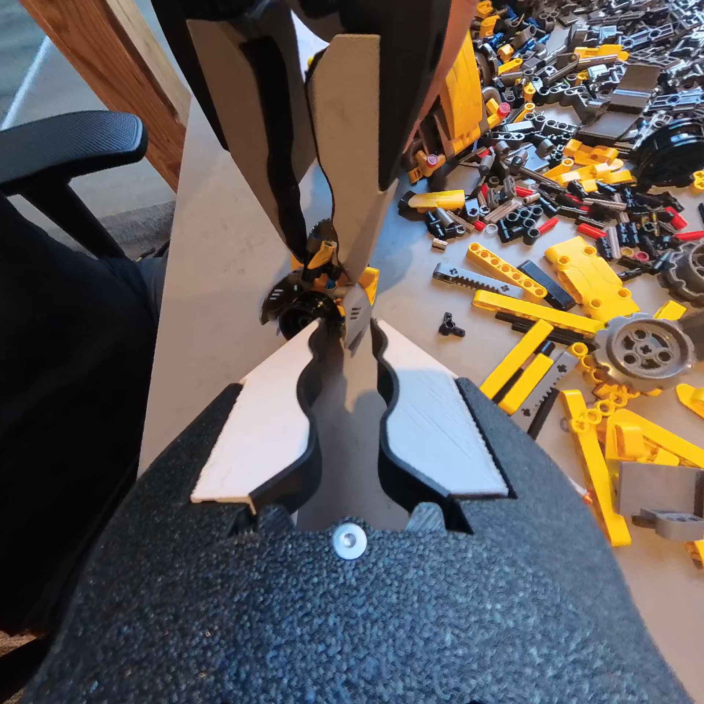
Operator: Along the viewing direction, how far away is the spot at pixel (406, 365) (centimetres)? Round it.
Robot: Approximately 10 cm.
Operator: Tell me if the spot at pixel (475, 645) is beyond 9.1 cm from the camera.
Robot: no
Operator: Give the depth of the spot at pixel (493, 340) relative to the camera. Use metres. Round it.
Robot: Approximately 0.18 m.
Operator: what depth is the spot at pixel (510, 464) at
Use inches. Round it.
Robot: About 3 in.
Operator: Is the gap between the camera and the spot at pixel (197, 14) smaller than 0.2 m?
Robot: yes
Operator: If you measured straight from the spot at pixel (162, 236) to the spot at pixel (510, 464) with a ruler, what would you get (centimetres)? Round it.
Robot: About 147 cm apart.
